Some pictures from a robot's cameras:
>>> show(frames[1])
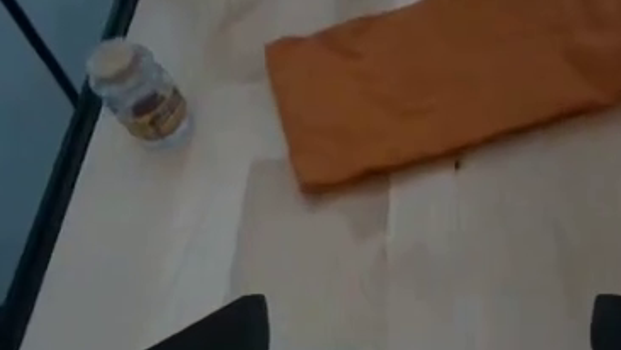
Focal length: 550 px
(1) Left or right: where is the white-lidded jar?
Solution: left
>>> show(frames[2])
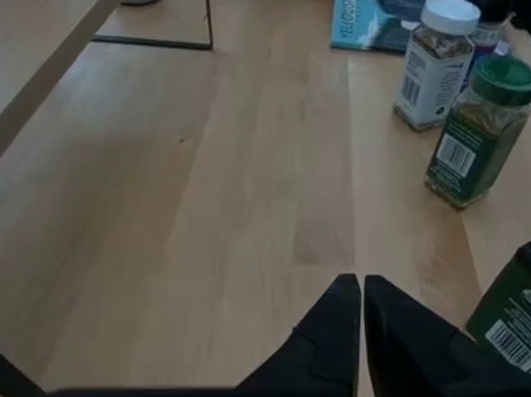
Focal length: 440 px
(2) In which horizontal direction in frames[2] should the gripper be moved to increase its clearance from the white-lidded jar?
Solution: left
